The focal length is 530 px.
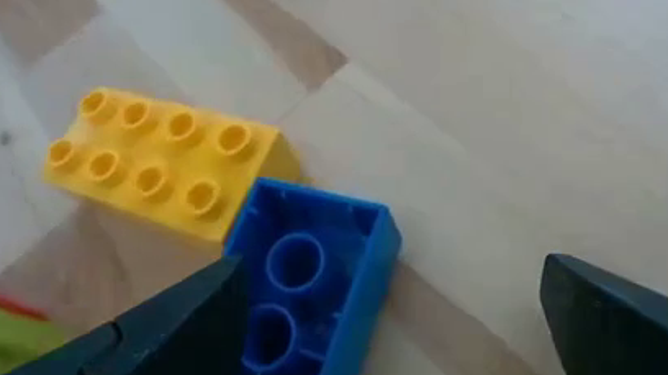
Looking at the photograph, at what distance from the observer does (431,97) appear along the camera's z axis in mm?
146

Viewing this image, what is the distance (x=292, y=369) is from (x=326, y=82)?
8.7 cm

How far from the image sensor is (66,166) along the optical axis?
144mm

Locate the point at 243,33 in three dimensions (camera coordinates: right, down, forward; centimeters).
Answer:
(-3.0, -5.1, 17.8)

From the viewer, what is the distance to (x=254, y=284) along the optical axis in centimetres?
11.6

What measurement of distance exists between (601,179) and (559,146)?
0.042ft

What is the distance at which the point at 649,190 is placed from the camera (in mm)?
117

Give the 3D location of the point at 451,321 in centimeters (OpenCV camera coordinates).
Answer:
(2.6, 3.0, 11.7)

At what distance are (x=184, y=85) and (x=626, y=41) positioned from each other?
0.432 ft

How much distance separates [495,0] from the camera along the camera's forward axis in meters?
0.155

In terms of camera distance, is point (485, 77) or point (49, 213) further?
point (49, 213)

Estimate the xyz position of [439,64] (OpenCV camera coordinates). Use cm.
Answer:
(3.0, -3.5, 15.0)

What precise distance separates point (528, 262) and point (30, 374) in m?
0.097

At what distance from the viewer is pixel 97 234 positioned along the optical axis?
157 mm

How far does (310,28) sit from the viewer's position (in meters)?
0.170

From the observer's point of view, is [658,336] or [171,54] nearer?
[658,336]

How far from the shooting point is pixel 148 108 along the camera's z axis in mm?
140

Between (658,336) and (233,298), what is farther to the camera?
(233,298)

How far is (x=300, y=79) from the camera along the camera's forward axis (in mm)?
162

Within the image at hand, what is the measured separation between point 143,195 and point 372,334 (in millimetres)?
64

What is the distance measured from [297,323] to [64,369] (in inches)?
2.02

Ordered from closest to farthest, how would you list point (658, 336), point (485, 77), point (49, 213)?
point (658, 336)
point (485, 77)
point (49, 213)

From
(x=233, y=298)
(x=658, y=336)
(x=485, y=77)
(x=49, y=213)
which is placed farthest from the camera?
(x=49, y=213)
